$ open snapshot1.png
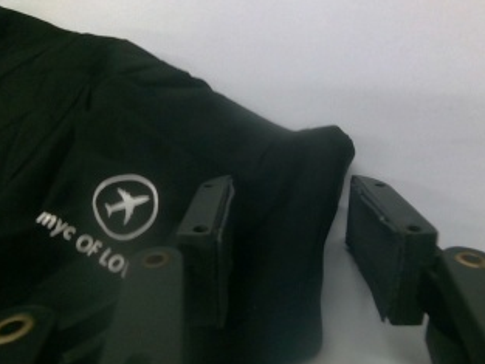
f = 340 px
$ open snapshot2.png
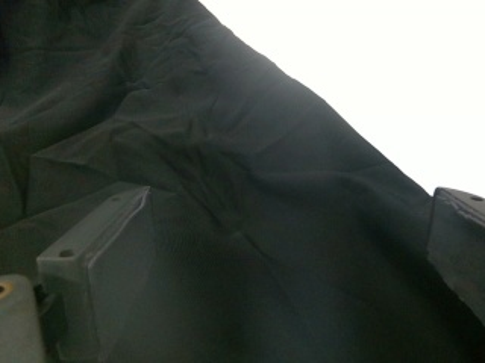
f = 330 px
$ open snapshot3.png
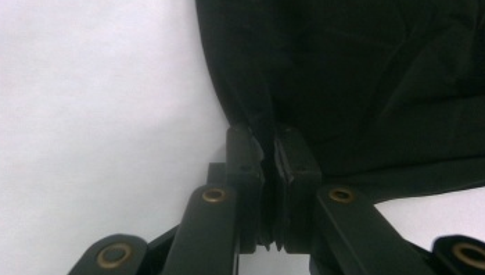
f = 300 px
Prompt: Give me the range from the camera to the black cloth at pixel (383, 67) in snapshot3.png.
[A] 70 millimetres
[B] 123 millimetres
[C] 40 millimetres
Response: B

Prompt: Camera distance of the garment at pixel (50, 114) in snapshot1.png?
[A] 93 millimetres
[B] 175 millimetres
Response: B

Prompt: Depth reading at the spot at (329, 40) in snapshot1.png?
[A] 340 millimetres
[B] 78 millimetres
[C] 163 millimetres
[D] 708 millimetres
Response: C

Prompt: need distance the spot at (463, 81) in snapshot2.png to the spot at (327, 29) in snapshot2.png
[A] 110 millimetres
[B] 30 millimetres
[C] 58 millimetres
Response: A

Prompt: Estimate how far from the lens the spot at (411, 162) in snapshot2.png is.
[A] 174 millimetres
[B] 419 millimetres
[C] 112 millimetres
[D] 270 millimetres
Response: A

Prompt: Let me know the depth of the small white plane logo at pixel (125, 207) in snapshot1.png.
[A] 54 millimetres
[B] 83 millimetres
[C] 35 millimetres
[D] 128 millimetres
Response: D

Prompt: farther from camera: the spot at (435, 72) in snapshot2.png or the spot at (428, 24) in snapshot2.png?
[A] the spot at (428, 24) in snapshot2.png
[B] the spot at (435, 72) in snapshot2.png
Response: A

